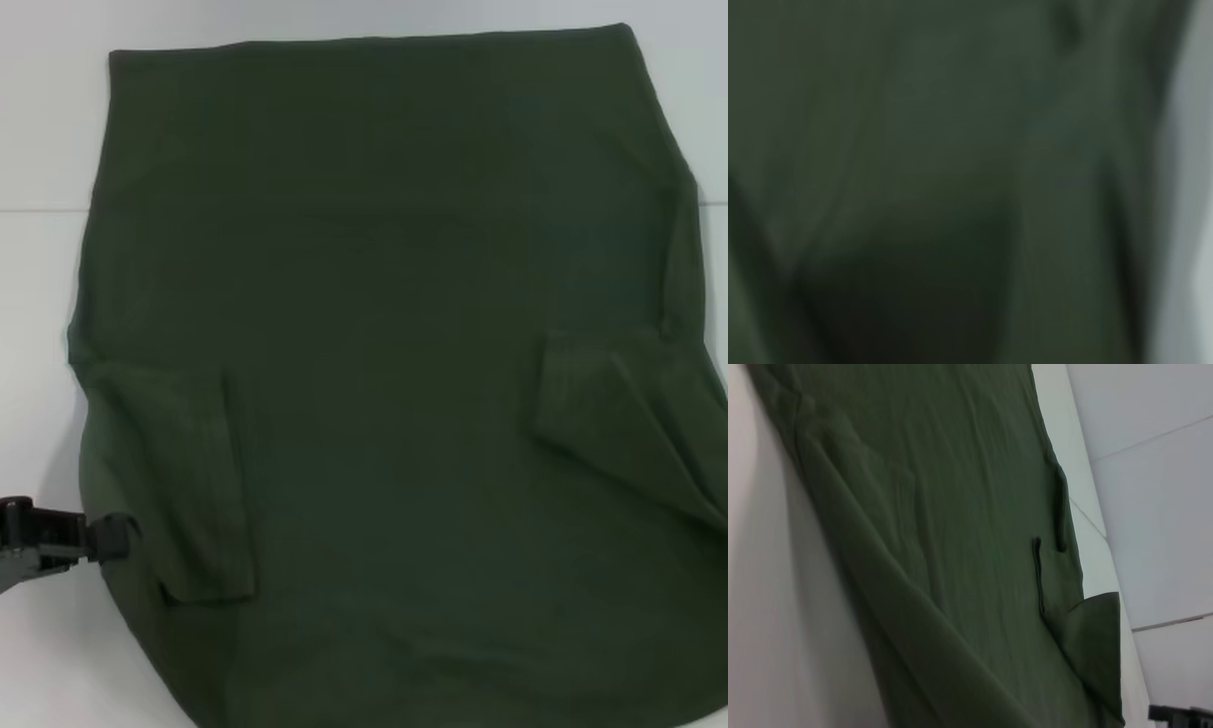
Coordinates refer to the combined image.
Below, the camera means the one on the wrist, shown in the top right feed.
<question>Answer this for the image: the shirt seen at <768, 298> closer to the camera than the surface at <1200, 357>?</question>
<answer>No.</answer>
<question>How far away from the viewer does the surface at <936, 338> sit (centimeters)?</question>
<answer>31.1 centimeters.</answer>
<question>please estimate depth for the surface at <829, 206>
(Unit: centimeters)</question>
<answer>35.1 centimeters.</answer>
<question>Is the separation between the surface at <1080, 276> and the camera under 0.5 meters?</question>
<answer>Yes.</answer>
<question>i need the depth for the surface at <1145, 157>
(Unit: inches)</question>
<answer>11.8 inches.</answer>
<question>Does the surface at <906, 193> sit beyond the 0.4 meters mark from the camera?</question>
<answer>No.</answer>
